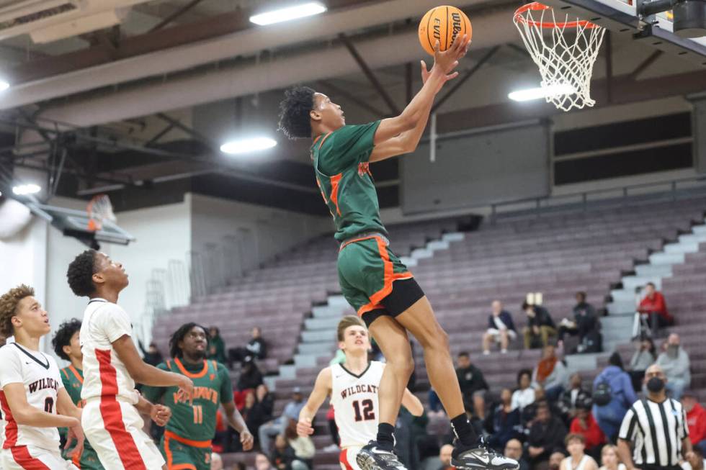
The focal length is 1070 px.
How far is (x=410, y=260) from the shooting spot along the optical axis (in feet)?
82.1

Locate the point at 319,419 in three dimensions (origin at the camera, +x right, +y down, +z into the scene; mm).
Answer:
(-589, 3258, 18875)

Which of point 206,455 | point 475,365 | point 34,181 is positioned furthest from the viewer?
point 34,181

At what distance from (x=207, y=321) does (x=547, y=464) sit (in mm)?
12151

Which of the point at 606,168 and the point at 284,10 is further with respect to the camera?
the point at 606,168

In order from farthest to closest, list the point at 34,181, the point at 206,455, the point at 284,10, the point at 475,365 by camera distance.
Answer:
the point at 34,181 → the point at 475,365 → the point at 284,10 → the point at 206,455

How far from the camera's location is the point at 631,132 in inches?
1005

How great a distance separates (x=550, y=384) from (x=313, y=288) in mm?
9162

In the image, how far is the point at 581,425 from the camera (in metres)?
14.6

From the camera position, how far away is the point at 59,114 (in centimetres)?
2256

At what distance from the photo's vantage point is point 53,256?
87.0 feet

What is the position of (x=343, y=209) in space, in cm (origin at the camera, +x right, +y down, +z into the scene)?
(-5, -14, 587)

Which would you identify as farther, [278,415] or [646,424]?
[278,415]

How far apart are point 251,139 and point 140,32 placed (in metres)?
3.56

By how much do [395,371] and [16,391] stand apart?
7.88ft

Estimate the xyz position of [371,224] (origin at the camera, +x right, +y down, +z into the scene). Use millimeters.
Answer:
(99, -55, 5809)

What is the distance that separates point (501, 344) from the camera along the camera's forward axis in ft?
61.1

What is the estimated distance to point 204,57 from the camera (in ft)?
60.2

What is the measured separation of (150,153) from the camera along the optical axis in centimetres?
2750

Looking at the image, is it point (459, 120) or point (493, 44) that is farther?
point (459, 120)

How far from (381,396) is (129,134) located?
76.4ft

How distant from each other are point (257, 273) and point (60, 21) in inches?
484

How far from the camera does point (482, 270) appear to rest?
73.7 ft
